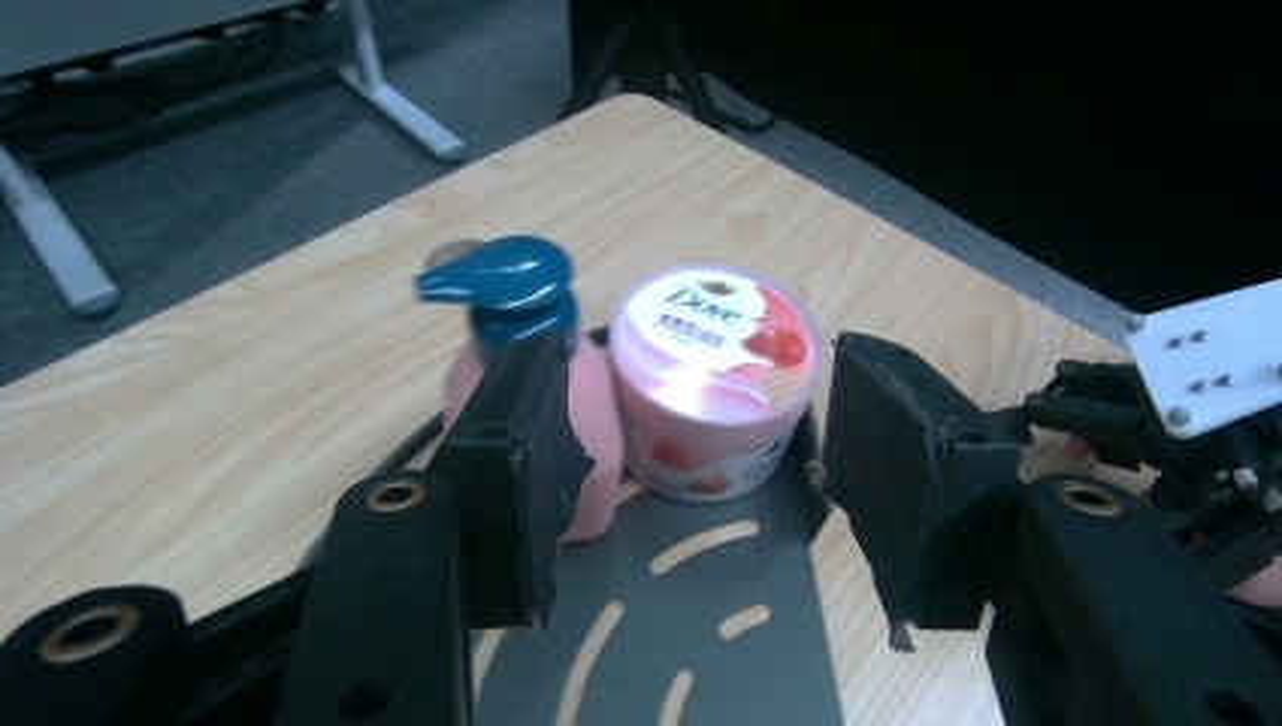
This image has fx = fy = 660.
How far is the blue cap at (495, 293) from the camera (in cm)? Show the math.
Physical size ≈ 3.8 cm
Edge pixels: (449, 302), (571, 279)
Size in pixels = √((571 - 449)² + (302 - 279)²) = 124 px
Depth = focal length · physical size / size in pixels = 660 · 3.8 / 124 = 20.2 cm
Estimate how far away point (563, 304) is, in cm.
21.7
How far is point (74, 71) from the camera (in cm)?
161.3
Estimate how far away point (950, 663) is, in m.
0.281
